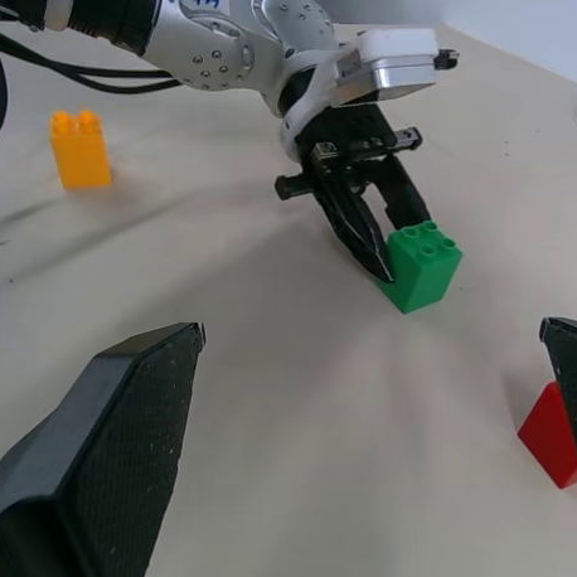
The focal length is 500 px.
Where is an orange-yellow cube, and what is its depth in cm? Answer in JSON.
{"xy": [81, 148], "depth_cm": 31.2}
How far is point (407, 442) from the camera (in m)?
0.223
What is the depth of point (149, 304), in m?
0.267
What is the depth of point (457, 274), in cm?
32.5
